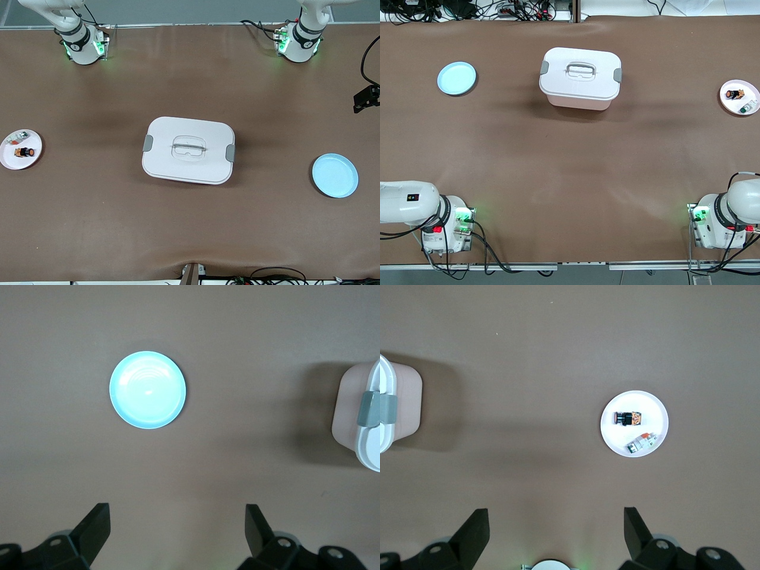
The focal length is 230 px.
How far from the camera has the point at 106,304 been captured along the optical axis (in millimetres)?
542

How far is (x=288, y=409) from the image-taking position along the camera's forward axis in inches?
22.44

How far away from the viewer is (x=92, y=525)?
0.124m

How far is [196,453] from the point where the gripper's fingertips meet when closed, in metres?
0.436

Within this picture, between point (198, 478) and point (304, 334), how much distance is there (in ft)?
1.435

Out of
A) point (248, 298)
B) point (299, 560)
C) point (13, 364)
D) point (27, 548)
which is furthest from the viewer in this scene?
point (27, 548)

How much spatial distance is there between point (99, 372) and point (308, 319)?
515mm

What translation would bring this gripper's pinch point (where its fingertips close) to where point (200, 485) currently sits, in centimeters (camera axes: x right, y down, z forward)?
(3.3, 8.7, 45.2)

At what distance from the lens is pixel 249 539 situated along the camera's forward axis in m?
0.138

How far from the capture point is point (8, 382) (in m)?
0.586

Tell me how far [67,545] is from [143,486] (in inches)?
21.09

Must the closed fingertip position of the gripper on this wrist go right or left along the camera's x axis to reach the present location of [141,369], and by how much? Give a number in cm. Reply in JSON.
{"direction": "left", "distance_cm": 11.2}

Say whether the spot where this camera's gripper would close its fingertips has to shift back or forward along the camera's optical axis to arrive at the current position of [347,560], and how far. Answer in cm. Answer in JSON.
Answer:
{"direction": "back", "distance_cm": 7.3}

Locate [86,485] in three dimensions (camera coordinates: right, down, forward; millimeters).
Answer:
(-289, 154, 630)

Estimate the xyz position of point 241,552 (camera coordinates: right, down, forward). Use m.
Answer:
(0.140, 0.347, 0.648)

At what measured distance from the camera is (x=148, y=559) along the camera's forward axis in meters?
0.665

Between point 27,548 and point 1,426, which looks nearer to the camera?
point 1,426

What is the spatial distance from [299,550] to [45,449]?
679mm

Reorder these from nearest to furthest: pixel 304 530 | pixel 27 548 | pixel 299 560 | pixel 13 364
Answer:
1. pixel 299 560
2. pixel 13 364
3. pixel 304 530
4. pixel 27 548

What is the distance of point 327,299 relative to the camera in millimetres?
520

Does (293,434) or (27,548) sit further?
(27,548)

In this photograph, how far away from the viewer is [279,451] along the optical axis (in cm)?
59.1

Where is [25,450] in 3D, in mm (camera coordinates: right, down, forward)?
(-450, 55, 619)

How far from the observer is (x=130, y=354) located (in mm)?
561

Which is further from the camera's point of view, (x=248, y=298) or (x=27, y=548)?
(x=27, y=548)

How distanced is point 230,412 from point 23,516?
654 millimetres

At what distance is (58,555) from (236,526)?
1.991 feet
